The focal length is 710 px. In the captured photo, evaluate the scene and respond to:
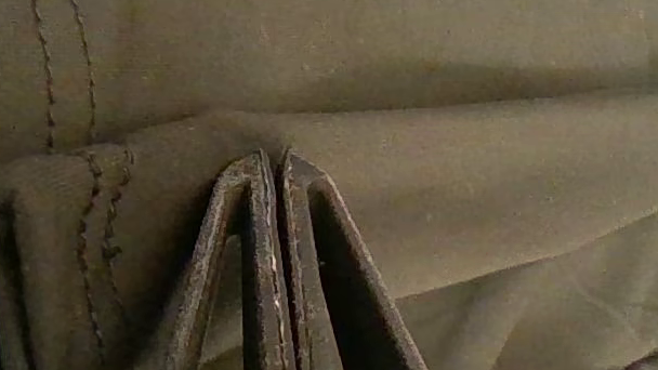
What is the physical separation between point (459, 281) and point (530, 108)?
0.049m

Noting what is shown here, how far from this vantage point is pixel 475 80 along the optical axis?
0.184m

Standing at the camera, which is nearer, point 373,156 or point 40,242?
point 40,242

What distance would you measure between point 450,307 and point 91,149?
109mm

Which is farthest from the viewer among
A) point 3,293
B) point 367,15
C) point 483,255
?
point 483,255

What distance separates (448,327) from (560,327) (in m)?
0.054

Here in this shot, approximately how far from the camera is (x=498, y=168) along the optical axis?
185 mm

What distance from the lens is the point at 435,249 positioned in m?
0.171

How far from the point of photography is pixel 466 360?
0.187 meters

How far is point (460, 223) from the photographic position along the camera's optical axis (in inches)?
6.95

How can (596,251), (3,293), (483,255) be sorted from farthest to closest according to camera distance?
(596,251) > (483,255) > (3,293)

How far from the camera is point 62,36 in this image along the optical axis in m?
0.105

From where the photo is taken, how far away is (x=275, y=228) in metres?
0.103

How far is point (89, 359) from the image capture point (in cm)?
10.9

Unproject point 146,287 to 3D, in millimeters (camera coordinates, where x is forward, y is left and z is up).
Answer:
(115, 30, -17)

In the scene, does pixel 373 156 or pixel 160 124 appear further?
pixel 373 156

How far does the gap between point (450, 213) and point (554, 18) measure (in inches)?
2.54

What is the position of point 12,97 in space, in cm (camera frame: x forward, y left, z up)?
(10.0, 4.7, 1.3)

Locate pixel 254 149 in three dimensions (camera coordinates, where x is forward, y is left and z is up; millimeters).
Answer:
(128, 14, 6)

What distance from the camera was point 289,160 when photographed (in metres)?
0.116

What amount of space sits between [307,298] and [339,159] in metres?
0.058

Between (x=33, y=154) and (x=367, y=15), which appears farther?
(x=367, y=15)

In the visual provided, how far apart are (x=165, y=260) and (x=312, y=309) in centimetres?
3.7
